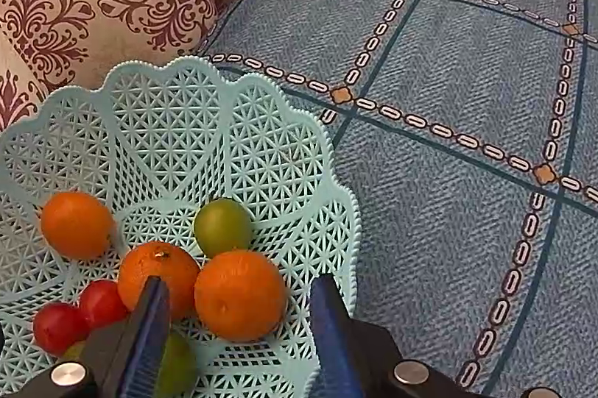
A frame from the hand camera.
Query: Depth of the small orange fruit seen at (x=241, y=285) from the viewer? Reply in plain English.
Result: From the viewpoint of this photo, the small orange fruit seen at (x=241, y=285) is 0.177 metres away.
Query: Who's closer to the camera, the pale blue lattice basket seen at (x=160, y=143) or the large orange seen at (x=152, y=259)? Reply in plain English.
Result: From the camera's viewpoint, the closer of the pale blue lattice basket seen at (x=160, y=143) and the large orange seen at (x=152, y=259) is the large orange.
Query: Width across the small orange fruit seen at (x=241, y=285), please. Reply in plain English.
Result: The real width of the small orange fruit seen at (x=241, y=285) is roughly 0.038 metres.
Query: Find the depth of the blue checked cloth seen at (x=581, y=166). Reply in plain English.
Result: The camera sees the blue checked cloth seen at (x=581, y=166) at a depth of 0.196 metres.
